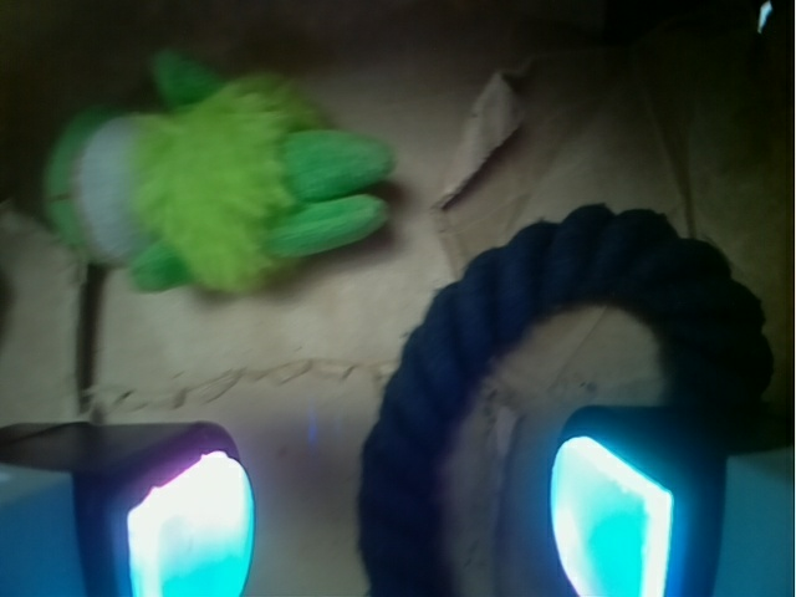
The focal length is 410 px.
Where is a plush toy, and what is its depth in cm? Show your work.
Position in the image: (208, 193)
Edge pixels: (195, 284), (242, 79)
Apparent size = sqrt((242 - 195)^2 + (284 - 79)^2) = 210 px
True size: about 4.5 cm
Depth = focal length * true size / apparent size = 410 * 4.5 / 210 = 8.8 cm
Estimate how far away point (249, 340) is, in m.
0.108
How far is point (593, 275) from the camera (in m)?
0.088
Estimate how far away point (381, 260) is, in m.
0.107
